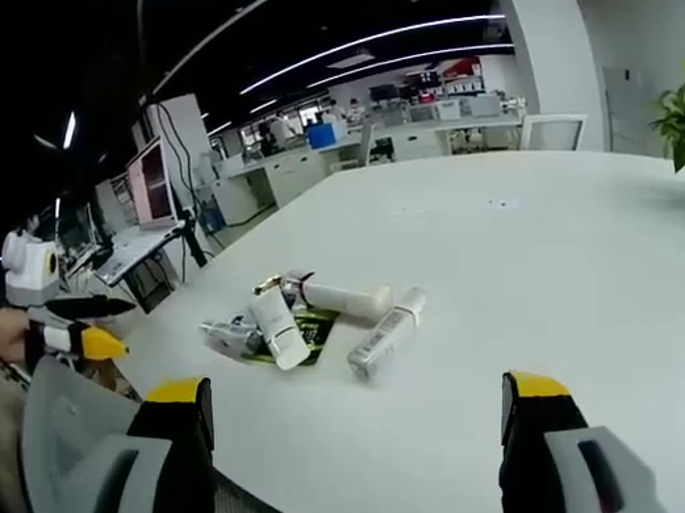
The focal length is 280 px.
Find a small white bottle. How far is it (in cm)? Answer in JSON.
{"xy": [399, 325], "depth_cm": 28.5}
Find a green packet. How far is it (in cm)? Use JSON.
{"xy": [313, 321], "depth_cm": 36.6}
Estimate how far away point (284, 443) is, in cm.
21.3
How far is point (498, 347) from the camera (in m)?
0.249
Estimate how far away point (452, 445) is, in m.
0.178
